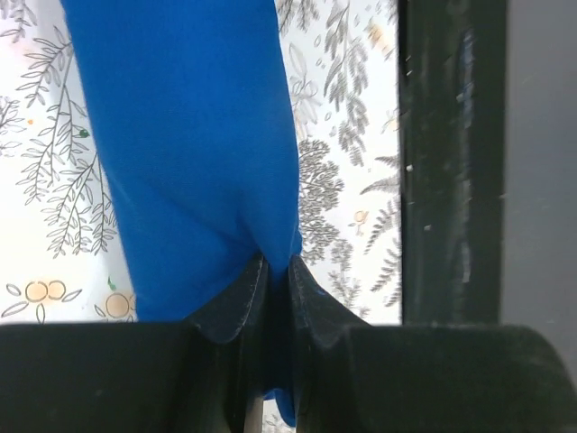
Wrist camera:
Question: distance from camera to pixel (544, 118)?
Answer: Approx. 13.6 inches.

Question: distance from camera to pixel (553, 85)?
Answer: Approx. 13.7 inches.

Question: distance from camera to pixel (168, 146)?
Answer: Approx. 5.5 inches.

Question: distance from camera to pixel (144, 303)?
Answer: Approx. 6.2 inches.

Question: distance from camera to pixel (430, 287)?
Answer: Approx. 11.3 inches.

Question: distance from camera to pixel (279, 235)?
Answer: Approx. 5.3 inches.

